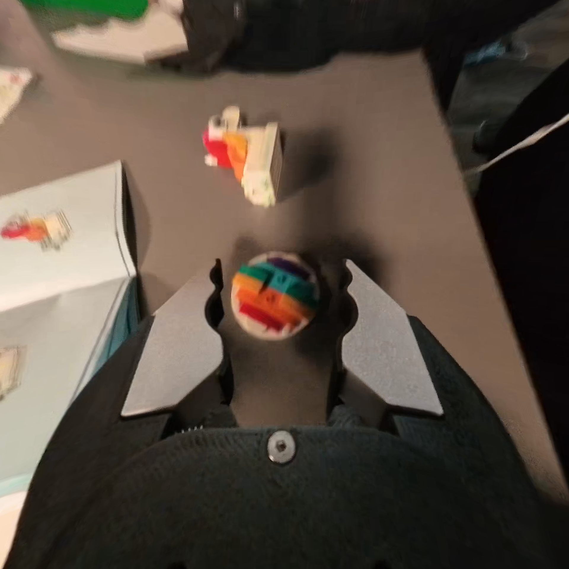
how far away is point x=219, y=178 from point x=354, y=85
Give it in cm. Don't use digits.
=> eighteen centimetres
How far from the camera would you say point x=354, y=85 is in cm? Don't use digits.
=> twenty-five centimetres
Quick sanity check: point x=219, y=178 more than 40 centimetres out from the camera?
=> nope
What's the distance from my viewpoint to point x=100, y=221 in cm? Don't use digits.
=> twenty centimetres
Is point x=173, y=375 out past 10 centimetres from the camera?
=> nope
Check: point x=242, y=234 nearer than 8 centimetres to camera?
=> nope
Can you measure point x=384, y=275 to point x=100, y=221 in cm? Don't use digits.
=> twenty-three centimetres
Distance between point x=166, y=12 and point x=173, y=375 please
Give it in cm. Don't use digits.
=> twenty-nine centimetres
